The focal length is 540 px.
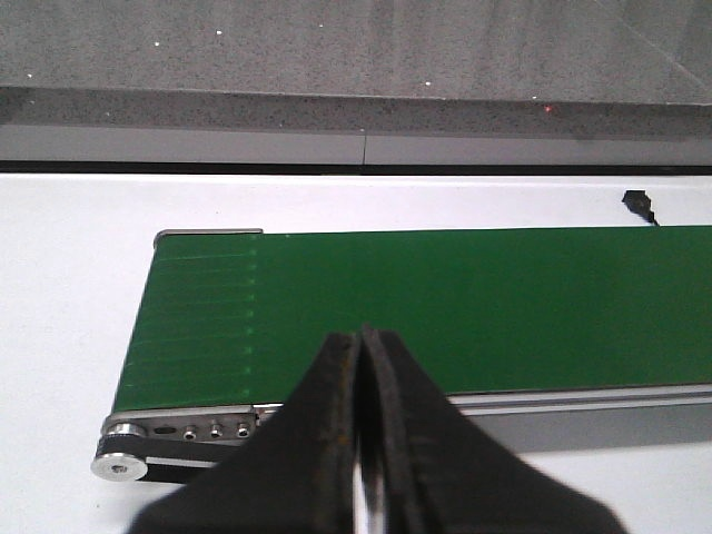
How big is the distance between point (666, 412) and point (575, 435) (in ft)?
0.243

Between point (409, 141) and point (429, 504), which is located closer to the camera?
point (429, 504)

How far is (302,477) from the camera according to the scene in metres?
0.065

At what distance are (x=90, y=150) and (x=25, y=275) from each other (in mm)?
165

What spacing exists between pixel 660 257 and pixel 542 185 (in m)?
0.209

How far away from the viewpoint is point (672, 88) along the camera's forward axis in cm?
60.8

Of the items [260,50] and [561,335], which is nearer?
[561,335]

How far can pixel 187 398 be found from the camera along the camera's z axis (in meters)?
0.308

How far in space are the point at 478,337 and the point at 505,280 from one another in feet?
0.200

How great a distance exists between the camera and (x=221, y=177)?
59.1 centimetres

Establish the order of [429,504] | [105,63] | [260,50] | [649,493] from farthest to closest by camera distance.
[260,50] → [105,63] → [649,493] → [429,504]

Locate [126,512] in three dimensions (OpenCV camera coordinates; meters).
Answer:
(-0.136, 0.159, 0.325)

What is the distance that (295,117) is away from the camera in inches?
21.96

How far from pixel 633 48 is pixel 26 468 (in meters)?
0.769

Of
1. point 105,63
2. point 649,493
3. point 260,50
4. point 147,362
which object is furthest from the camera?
point 260,50

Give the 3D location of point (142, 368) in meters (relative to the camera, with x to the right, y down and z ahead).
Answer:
(-0.125, 0.074, 0.321)

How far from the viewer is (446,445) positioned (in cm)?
7.3

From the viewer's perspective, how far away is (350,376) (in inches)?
3.78

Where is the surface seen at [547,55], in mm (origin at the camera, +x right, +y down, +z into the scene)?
(231, -226, 664)

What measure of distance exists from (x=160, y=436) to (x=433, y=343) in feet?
0.556

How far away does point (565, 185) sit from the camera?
2.045 feet

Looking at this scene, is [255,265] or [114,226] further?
[114,226]

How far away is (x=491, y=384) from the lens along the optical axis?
1.077 feet
